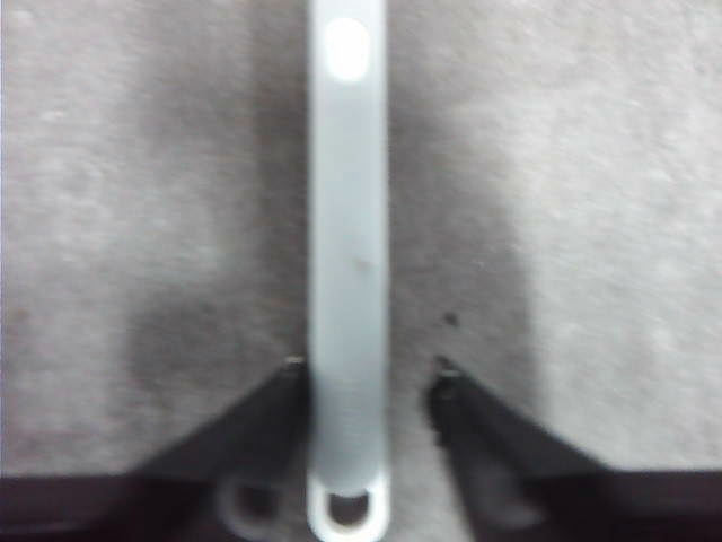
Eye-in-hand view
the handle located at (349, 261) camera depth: 127 millimeters
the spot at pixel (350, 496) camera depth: 127 millimeters
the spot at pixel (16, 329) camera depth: 128 millimeters
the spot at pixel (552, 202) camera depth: 157 millimeters
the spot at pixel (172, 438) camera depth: 130 millimeters
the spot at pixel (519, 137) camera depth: 159 millimeters
